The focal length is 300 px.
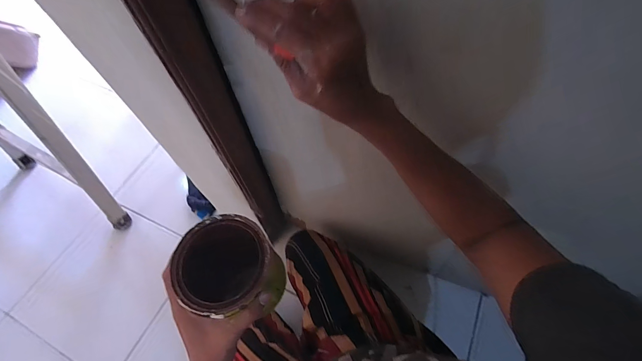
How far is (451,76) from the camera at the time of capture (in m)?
0.321

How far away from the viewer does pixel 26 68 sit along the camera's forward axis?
1.337 m

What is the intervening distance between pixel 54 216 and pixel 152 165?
38.2 centimetres

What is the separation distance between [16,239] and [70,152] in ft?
1.793

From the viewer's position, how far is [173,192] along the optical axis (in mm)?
1004

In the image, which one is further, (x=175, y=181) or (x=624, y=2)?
(x=175, y=181)

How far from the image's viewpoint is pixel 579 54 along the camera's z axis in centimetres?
25.6

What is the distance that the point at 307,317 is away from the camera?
60.8 centimetres

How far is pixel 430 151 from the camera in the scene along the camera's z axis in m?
0.324

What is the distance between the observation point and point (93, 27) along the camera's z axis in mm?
402

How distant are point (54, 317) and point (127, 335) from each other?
24.1 centimetres

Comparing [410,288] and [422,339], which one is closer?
[422,339]

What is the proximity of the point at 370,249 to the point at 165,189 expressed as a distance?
0.708 meters

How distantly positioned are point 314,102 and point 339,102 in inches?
0.95

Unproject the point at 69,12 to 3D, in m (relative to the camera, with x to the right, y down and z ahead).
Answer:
(-0.323, -0.215, 0.382)

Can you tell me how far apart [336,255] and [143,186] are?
0.741 meters

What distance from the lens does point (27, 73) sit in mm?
1355

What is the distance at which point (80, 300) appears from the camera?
0.860m

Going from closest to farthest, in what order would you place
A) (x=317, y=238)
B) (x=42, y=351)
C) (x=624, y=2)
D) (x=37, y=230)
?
(x=624, y=2), (x=317, y=238), (x=42, y=351), (x=37, y=230)

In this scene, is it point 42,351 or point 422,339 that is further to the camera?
point 42,351

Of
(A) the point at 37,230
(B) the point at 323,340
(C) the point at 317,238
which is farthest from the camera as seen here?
(A) the point at 37,230

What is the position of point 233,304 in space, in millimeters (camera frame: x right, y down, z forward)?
(-88, 124, 298)

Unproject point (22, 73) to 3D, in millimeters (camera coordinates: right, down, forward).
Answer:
(-1348, -481, 1344)
